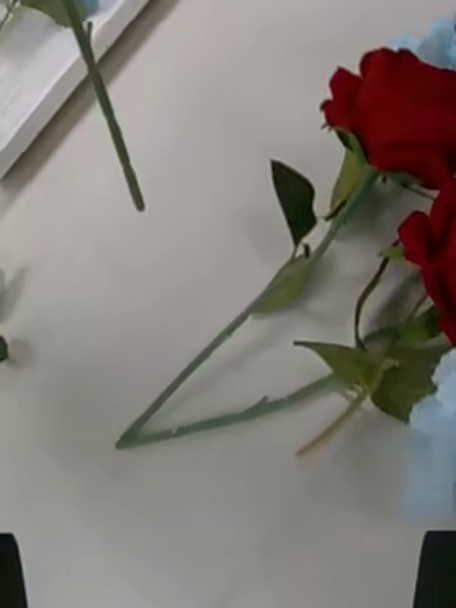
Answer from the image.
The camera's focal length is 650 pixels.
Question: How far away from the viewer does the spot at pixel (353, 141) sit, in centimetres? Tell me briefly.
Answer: The distance between the lens and the spot at pixel (353, 141) is 33.9 cm.

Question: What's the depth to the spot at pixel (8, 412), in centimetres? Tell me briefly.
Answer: The spot at pixel (8, 412) lies at roughly 52.8 cm from the camera.

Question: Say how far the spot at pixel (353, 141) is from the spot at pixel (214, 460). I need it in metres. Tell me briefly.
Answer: distance from the spot at pixel (353, 141) to the spot at pixel (214, 460) is roughly 0.208 m

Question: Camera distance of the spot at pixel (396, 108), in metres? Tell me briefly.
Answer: From the viewpoint of this photo, the spot at pixel (396, 108) is 0.314 m away.

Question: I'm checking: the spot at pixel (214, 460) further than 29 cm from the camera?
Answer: Yep

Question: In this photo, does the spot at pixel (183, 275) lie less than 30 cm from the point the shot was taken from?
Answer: Nope

